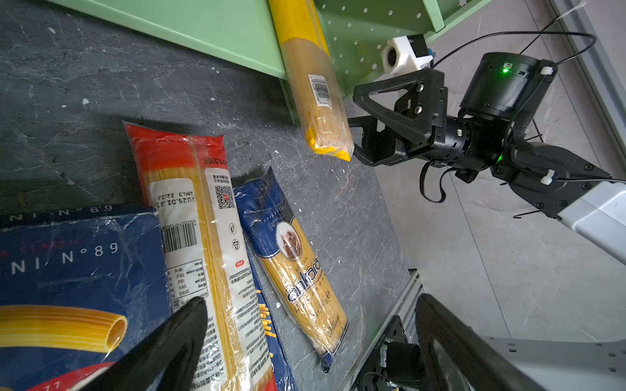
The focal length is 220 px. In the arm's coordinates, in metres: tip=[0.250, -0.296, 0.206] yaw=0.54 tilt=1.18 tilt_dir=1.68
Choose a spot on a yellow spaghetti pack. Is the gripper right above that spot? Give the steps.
Yellow spaghetti pack: at (311, 84)
Going straight down, the gripper lands at: (167, 319)
Gap right in the image ≈ 0.035 m
Gap up in the image ≈ 0.205 m
Image right, in the arm's axes = (cos(yaw), sin(yaw)) = (cos(0.54), sin(0.54)) = (0.858, 0.514)
Image up, in the arm's axes = (-sin(yaw), cos(yaw)) = (-0.514, 0.858)
Move = gap right × image right + gap up × image up = 0.035 × (0.858, 0.514) + 0.205 × (-0.514, 0.858) = (-0.075, 0.194) m
Goal = tip + move = (0.250, -0.296) + (-0.075, 0.194) = (0.175, -0.102) m
Distance to move = √((-0.075)² + 0.194²) = 0.208 m
Lined up (within 0.02 m)? 0.208 ≥ 0.02, so no
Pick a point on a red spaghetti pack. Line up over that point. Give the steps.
Red spaghetti pack: at (199, 216)
Going straight down, the gripper lands at: (167, 319)
Gap right in the image ≈ -0.015 m, after correcting for the viewing angle (in raw pixels, the point is right of the landing spot)
Gap up in the image ≈ 0.074 m
Image right, in the arm's axes = (cos(yaw), sin(yaw)) = (cos(0.54), sin(0.54)) = (0.858, 0.514)
Image up, in the arm's axes = (-sin(yaw), cos(yaw)) = (-0.514, 0.858)
Move = gap right × image right + gap up × image up = -0.015 × (0.858, 0.514) + 0.074 × (-0.514, 0.858) = (-0.051, 0.056) m
Goal = tip + move = (0.250, -0.296) + (-0.051, 0.056) = (0.199, -0.240) m
Distance to move = √((-0.051)² + 0.056²) = 0.076 m
Already lined up (within 0.02 m)? 0.076 ≥ 0.02, so no
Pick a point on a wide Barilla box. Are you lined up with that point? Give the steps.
Wide Barilla box: at (67, 257)
Going straight down, the gripper lands at: (167, 319)
Gap right in the image ≈ -0.083 m
Gap up in the image ≈ 0.030 m
Image right, in the arm's axes = (cos(yaw), sin(yaw)) = (cos(0.54), sin(0.54)) = (0.858, 0.514)
Image up, in the arm's axes = (-sin(yaw), cos(yaw)) = (-0.514, 0.858)
Move = gap right × image right + gap up × image up = -0.083 × (0.858, 0.514) + 0.030 × (-0.514, 0.858) = (-0.087, -0.017) m
Goal = tip + move = (0.250, -0.296) + (-0.087, -0.017) = (0.163, -0.313) m
Distance to move = √((-0.087)² + (-0.017)²) = 0.089 m
Lined up (within 0.02 m)? 0.089 ≥ 0.02, so no
